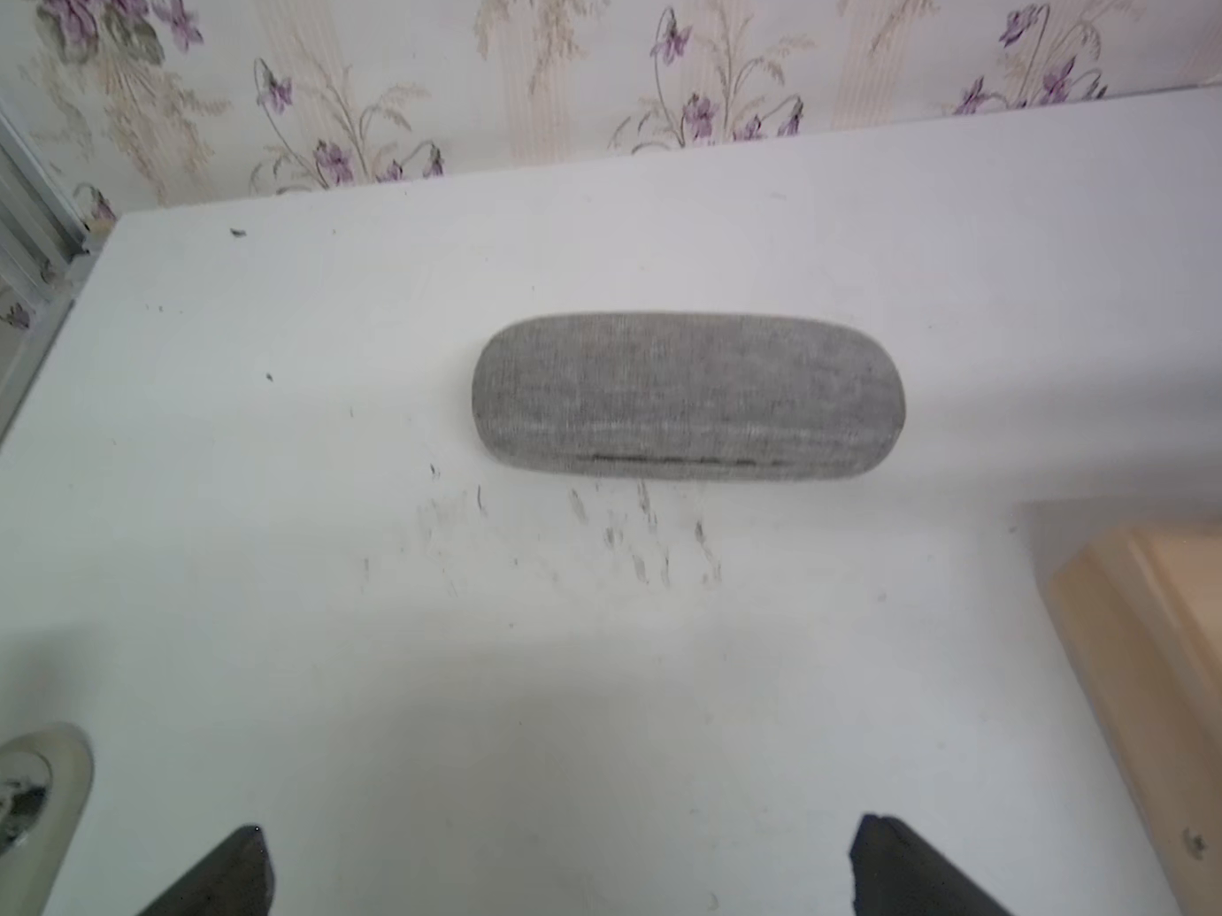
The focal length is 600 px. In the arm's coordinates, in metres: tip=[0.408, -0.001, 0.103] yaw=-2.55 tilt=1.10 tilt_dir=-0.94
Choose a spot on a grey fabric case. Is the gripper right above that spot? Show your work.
Grey fabric case: pixel (688, 393)
Where the gripper would land: (591, 903)
Gap right in the picture ≈ 0.039 m
Gap up in the picture ≈ 0.140 m
Picture right, in the arm's axes = (cos(yaw), sin(yaw)) = (cos(-2.55), sin(-2.55)) = (-0.830, -0.558)
Picture up, in the arm's axes = (-sin(yaw), cos(yaw)) = (0.558, -0.830)
Move = gap right × picture right + gap up × picture up = 0.039 × (-0.830, -0.558) + 0.140 × (0.558, -0.830) = (0.046, -0.138) m
Goal = tip + move = (0.408, -0.001) + (0.046, -0.138) = (0.454, -0.139) m
Distance to move = √(0.046² + (-0.138)²) = 0.145 m
Lined up (within 0.02 m)? 0.145 ≥ 0.02, so no
